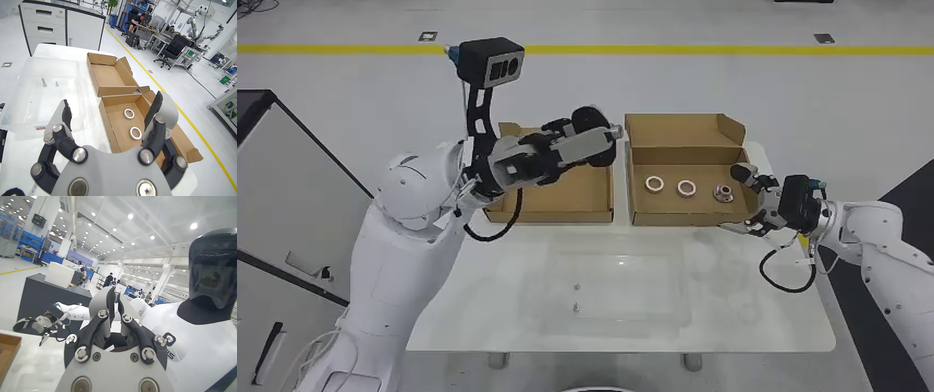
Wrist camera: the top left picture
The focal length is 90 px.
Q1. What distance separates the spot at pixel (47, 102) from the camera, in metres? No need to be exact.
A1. 0.34

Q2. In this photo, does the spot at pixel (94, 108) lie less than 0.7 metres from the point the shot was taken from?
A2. Yes.

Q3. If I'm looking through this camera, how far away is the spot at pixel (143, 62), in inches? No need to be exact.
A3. 112

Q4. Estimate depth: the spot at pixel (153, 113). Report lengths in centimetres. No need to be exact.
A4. 9

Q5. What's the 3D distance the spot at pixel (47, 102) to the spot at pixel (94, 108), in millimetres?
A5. 177

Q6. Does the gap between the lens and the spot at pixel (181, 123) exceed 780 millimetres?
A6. Yes.

